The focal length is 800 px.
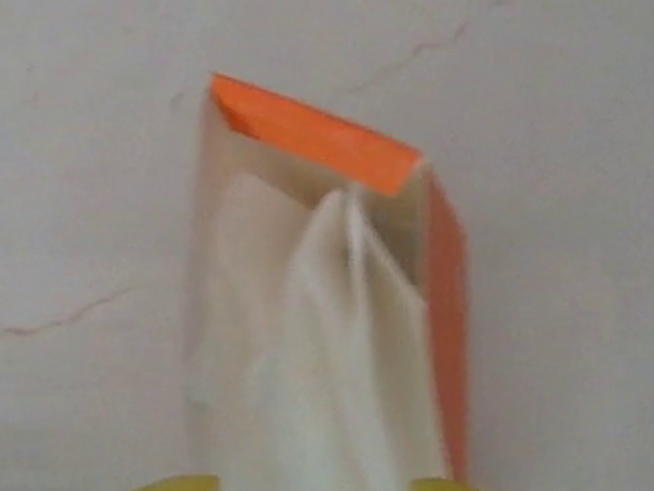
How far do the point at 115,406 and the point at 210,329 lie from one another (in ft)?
0.415

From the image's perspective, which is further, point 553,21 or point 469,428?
point 553,21

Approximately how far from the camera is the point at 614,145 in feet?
0.993

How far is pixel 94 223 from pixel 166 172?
1.32 inches

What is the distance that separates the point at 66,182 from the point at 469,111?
0.158 meters

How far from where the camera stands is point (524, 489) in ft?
0.933

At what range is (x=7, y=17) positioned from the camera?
1.051 feet

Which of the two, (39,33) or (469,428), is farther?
(39,33)

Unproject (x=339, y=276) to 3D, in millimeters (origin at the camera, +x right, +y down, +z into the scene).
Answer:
(3, 7, 176)

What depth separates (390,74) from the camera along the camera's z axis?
1.018ft

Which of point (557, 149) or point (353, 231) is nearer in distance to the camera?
point (353, 231)

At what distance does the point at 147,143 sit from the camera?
309mm

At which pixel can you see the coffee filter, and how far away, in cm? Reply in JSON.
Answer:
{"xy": [318, 351], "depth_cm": 18.0}

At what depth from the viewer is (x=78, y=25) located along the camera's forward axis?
319 millimetres

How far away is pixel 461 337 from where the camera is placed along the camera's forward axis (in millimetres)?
289

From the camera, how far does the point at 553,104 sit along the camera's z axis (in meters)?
0.306

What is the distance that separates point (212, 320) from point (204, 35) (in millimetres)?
167

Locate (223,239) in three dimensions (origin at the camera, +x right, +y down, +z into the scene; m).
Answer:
(-0.024, -0.001, 0.182)
